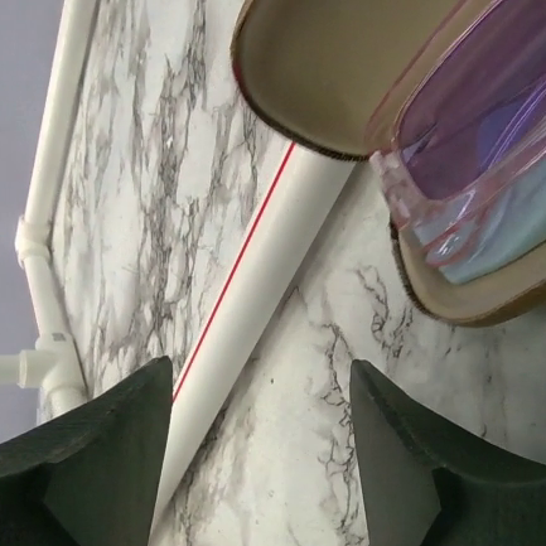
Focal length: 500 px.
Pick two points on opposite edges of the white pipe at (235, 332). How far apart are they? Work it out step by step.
Actual size ≈ 2.2 cm
Edge pixels: (208, 318), (255, 343)
Size in the image = √((255 − 208)² + (343 − 318)²) = 53 px
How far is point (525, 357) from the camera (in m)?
0.131
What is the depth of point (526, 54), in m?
0.095
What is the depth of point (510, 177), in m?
0.101
